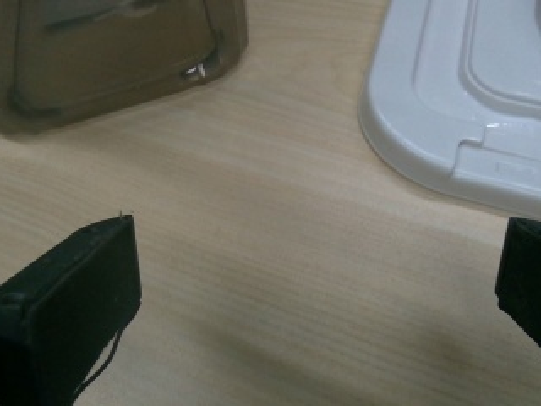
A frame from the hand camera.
Measured from the camera, the closer of point x=530, y=356 and the bin near x=95, y=58 is point x=530, y=356.
Measured from the camera, the closer of point x=244, y=158 and point x=452, y=144 is point x=452, y=144.
Measured from the camera, the closer of point x=266, y=200 and point x=76, y=283 is point x=76, y=283.
Point x=202, y=208 sits 14 centimetres from the camera.
From the look of it, point x=340, y=239 is 13 centimetres from the camera.
A string stretched from point x=452, y=144 to the bin near x=95, y=58 would measure 14 centimetres.
As the crow flies, point x=530, y=356 to point x=266, y=200 is 10 centimetres.
Measured point to point, point x=340, y=239 and point x=202, y=208 are 5 centimetres apart.
